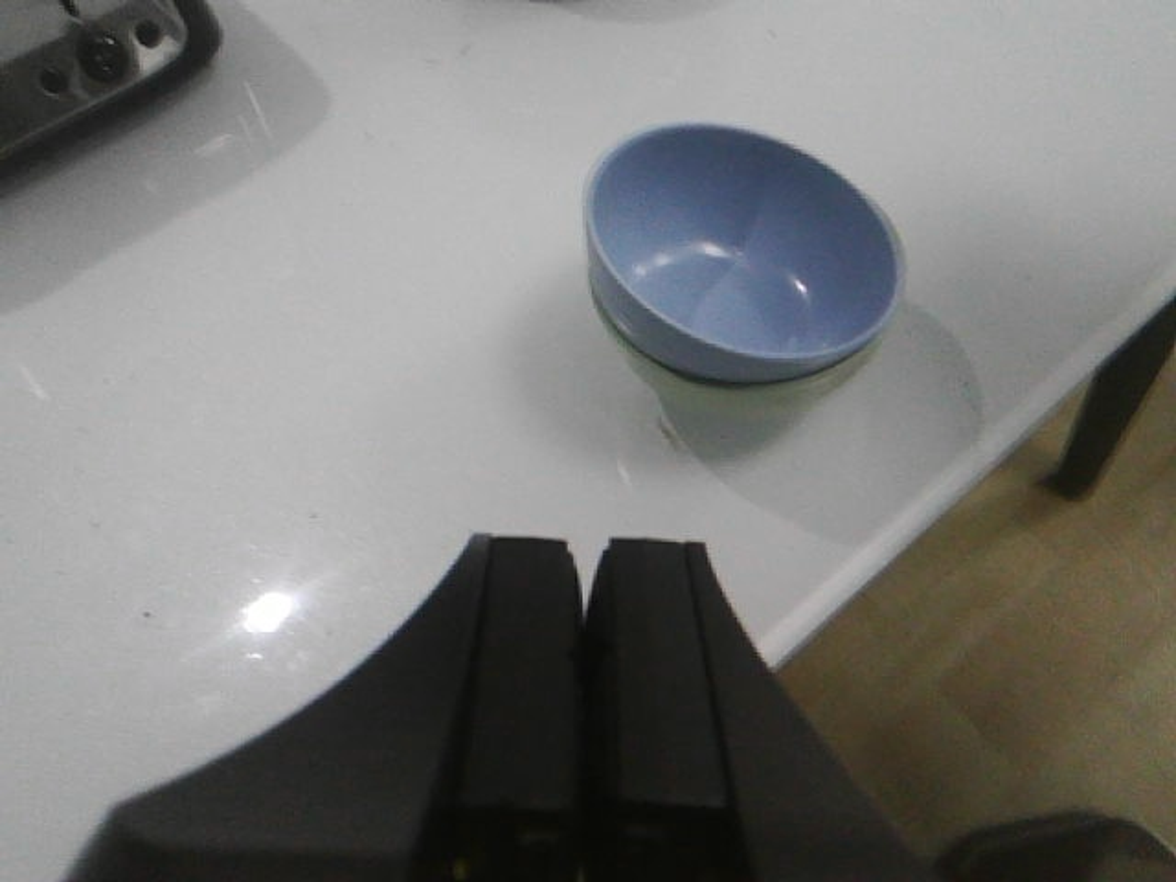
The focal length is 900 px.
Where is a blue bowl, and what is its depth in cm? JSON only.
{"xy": [745, 267], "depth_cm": 42.8}
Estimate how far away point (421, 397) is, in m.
0.427
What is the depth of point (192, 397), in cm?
43.9
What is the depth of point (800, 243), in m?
0.419
